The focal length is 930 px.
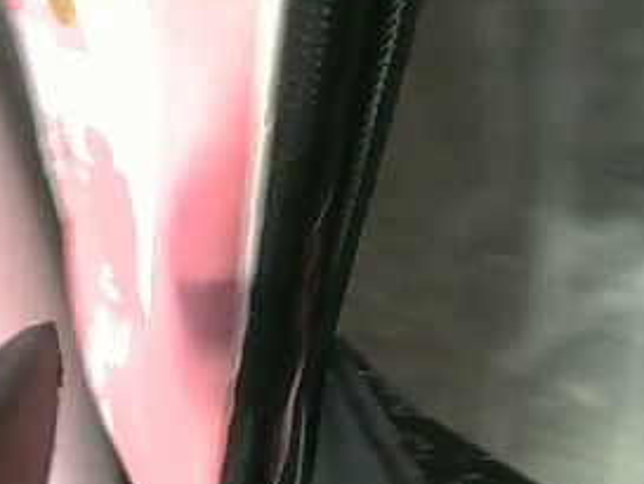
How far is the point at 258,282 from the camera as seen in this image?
0.130 metres

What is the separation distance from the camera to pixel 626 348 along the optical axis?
172 millimetres

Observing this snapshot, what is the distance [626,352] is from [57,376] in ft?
0.330

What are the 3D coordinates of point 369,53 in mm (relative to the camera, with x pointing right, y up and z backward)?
(6, 24, -119)

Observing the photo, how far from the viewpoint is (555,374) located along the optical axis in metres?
0.187

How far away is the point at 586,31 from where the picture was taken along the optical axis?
0.150 meters

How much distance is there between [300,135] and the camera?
120mm

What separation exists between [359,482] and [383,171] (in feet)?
0.339

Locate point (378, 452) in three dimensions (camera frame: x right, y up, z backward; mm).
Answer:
(6, -22, -97)

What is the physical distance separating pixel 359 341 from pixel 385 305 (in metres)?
0.017

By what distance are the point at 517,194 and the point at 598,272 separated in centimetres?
2.0

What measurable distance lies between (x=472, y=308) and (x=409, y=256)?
0.018 m

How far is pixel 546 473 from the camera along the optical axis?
0.201m

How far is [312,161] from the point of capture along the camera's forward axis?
12.2 cm

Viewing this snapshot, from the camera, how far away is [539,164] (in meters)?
0.167

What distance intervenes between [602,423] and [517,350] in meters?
0.021

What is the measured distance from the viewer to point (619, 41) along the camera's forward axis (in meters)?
0.147

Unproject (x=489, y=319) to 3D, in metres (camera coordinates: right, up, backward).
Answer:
(0.034, -0.016, -0.193)
